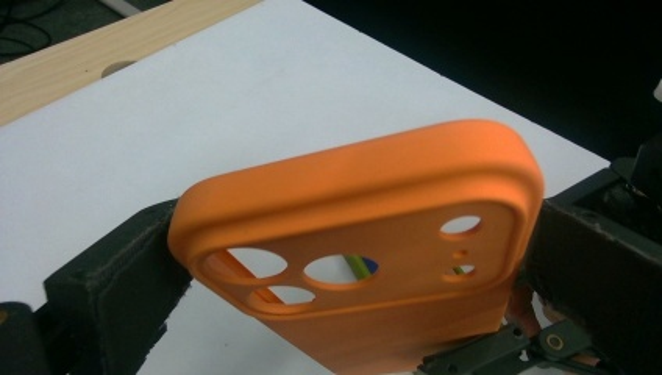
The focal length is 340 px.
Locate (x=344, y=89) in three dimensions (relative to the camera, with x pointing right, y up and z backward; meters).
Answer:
(0.015, 0.109, -0.377)

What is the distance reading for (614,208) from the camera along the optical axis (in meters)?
0.138

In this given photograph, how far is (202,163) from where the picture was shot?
0.926 feet

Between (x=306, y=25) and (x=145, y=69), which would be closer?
(x=145, y=69)

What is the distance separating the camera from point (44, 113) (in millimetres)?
279

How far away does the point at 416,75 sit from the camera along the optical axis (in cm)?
42.1

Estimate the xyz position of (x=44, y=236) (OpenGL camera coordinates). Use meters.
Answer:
(-0.190, -0.032, -0.223)

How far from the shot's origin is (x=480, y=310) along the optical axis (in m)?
0.111

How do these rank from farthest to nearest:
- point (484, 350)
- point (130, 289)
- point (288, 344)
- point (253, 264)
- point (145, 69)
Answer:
point (145, 69)
point (253, 264)
point (288, 344)
point (484, 350)
point (130, 289)

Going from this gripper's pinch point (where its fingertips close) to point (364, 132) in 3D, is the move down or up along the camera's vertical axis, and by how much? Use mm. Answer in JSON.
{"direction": "up", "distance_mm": 64}

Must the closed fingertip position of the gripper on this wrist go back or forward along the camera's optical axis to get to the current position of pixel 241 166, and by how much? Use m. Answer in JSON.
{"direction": "forward", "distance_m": 0.175}

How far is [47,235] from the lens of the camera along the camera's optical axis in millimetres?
224

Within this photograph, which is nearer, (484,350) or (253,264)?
(484,350)

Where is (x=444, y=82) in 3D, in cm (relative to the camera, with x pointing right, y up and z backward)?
(14.3, 13.3, -42.7)

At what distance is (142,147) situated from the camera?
0.915ft

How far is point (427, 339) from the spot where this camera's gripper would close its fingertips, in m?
0.060

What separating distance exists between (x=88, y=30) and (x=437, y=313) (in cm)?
173.2

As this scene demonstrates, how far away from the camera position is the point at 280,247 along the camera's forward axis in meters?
0.068

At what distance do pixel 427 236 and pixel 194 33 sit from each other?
0.442 m

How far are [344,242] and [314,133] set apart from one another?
27.1 cm

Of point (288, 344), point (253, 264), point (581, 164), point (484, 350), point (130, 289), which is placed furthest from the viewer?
point (581, 164)

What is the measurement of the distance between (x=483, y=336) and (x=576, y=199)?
73 millimetres

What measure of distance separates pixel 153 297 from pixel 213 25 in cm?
40.2

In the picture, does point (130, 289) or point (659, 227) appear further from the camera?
point (659, 227)

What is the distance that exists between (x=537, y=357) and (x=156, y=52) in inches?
15.67

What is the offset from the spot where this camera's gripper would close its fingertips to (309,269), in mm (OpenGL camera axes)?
(-25, -52, -133)

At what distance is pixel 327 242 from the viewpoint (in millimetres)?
67
